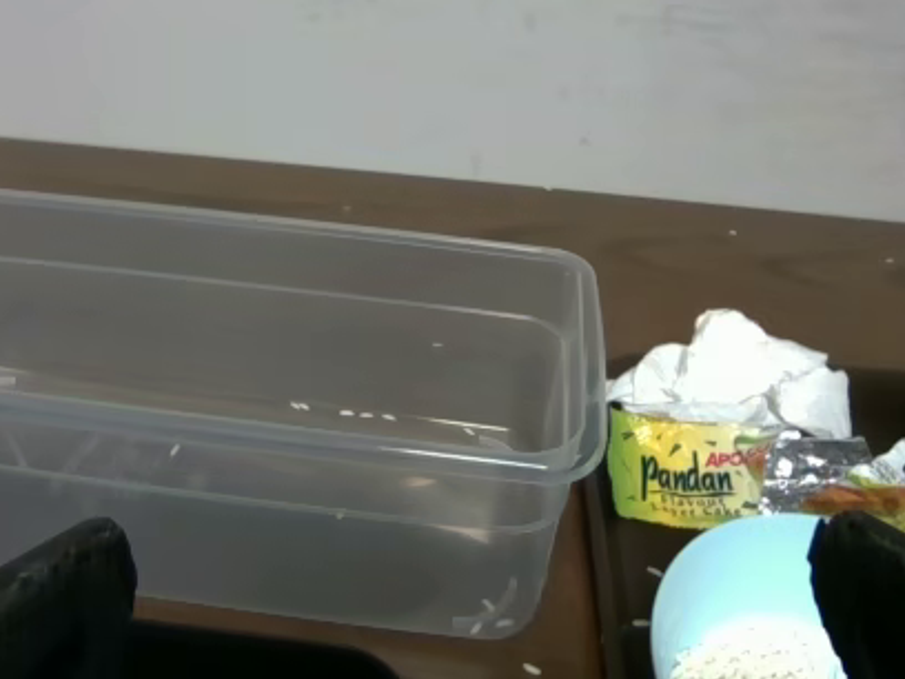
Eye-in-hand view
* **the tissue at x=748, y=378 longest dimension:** 10.4cm
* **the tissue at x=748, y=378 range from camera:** 35.3cm
